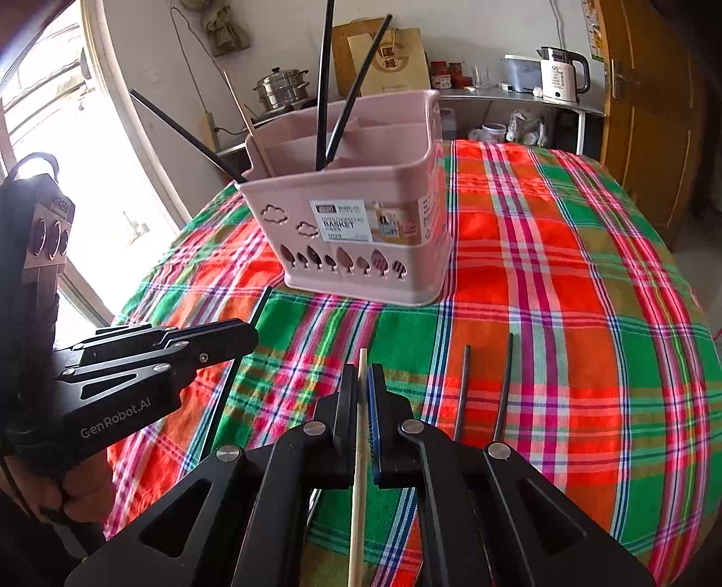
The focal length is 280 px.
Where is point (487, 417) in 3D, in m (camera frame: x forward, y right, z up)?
(0.139, 0.075, -0.066)

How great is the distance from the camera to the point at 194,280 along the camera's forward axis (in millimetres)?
307

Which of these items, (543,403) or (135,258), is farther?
(135,258)

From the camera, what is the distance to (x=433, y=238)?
0.580ft

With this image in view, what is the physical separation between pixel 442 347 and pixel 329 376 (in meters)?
0.078

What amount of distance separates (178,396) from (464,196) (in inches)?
12.82

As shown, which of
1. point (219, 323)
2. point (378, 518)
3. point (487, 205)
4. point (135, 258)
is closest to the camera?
point (378, 518)

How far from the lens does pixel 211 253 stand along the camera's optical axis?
0.341m

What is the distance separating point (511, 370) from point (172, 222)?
1528 mm

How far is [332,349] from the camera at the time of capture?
0.644 feet

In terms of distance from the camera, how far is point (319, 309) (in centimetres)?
22.9

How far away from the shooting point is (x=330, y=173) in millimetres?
147

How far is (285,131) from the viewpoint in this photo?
0.211 metres

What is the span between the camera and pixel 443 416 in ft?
0.485

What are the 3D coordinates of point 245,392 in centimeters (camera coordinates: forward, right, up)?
(19.0, -8.5, -6.7)

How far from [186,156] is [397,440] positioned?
1.500 meters

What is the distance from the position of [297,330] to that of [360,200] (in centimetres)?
11.5

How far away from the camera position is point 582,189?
26.2cm

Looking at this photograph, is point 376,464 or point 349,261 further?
point 349,261

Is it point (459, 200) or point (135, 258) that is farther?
point (135, 258)

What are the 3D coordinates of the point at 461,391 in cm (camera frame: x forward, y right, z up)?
(15.1, 6.1, -5.2)

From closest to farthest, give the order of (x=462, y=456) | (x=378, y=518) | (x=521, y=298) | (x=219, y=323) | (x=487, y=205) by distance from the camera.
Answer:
(x=462, y=456)
(x=378, y=518)
(x=219, y=323)
(x=521, y=298)
(x=487, y=205)

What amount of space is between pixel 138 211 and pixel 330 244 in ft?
12.015
